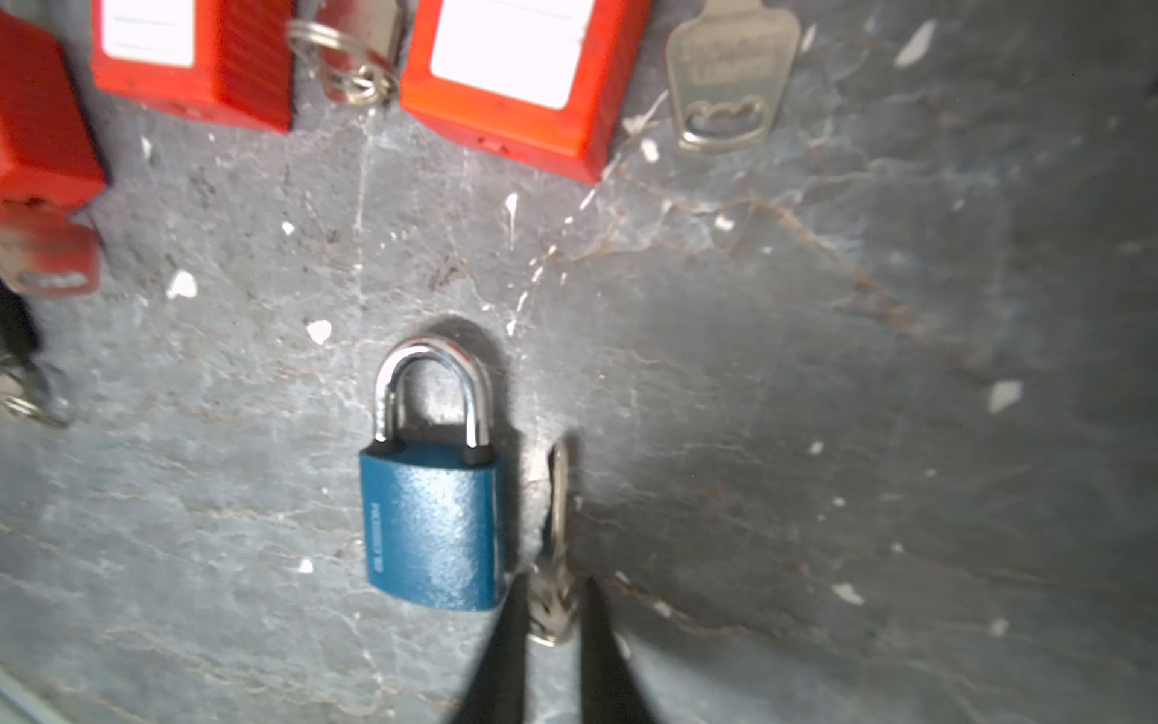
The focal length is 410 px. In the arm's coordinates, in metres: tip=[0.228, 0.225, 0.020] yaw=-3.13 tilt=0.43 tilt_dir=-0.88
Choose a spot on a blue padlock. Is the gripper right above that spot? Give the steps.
Blue padlock: at (432, 526)
Going straight down, the gripper lands at: (561, 562)
Offset right in the image ~ -0.029 m
Offset up in the image ~ 0.013 m
Image right, in the arm's axes = (cos(yaw), sin(yaw)) = (cos(-3.13), sin(-3.13)) = (-1.000, -0.012)
Image up, in the arm's axes = (-sin(yaw), cos(yaw)) = (0.012, -1.000)
Move = offset right * image right + offset up * image up = -0.029 * (-1.000, -0.012) + 0.013 * (0.012, -1.000) = (0.029, -0.013) m
Target = tip + move = (0.228, 0.225) + (0.029, -0.013) = (0.257, 0.212) m
Distance to move = sqrt(0.029**2 + (-0.013)**2) = 0.032 m
Lined up (within 0.02 m)? 0.032 >= 0.02, so no
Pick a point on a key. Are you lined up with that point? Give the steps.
Key: at (558, 489)
Going straight down, the gripper lands at: (561, 562)
Offset right in the image ~ 0.000 m
Offset up in the image ~ 0.021 m
Image right, in the arm's axes = (cos(yaw), sin(yaw)) = (cos(-3.13), sin(-3.13)) = (-1.000, -0.012)
Image up, in the arm's axes = (-sin(yaw), cos(yaw)) = (0.012, -1.000)
Move = offset right * image right + offset up * image up = 0.000 * (-1.000, -0.012) + 0.021 * (0.012, -1.000) = (0.000, -0.021) m
Target = tip + move = (0.228, 0.225) + (0.000, -0.021) = (0.228, 0.204) m
Distance to move = sqrt(0.000**2 + (-0.021)**2) = 0.021 m
Lined up (within 0.02 m)? 0.021 >= 0.02, so no
